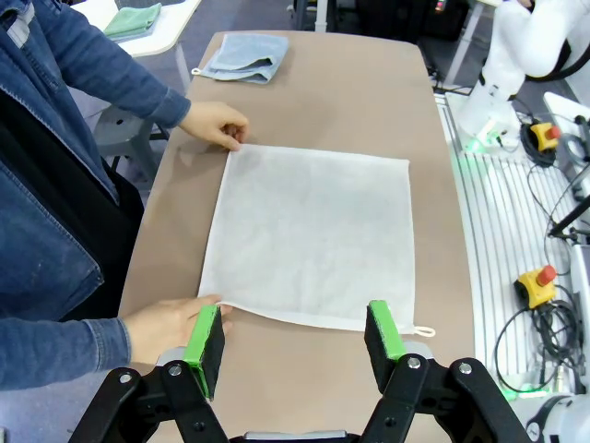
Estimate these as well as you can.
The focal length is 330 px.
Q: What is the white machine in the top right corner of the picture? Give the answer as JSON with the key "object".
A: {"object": "robot arm"}
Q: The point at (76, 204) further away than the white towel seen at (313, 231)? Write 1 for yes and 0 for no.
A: 0
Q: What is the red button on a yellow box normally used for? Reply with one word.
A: Stopping
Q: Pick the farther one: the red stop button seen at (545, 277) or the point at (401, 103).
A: the point at (401, 103)
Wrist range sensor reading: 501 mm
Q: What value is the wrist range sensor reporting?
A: The wrist range sensor is reporting 501 mm.
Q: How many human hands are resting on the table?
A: Two hands
